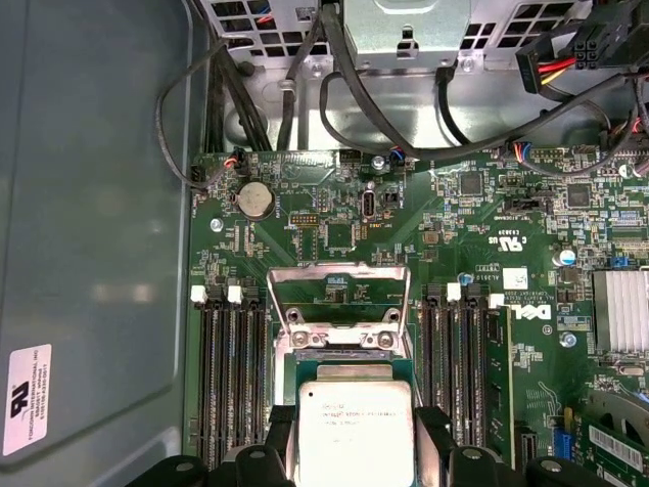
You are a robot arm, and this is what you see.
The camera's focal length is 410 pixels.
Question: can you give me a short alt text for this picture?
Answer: gripper over a processor on a server motherboard

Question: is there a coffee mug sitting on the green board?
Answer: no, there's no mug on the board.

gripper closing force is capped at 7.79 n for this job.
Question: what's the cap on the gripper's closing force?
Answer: the closing force is capped at 7.79 n.

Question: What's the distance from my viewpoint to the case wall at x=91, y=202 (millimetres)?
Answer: 152

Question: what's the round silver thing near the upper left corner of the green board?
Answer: a coin cell battery

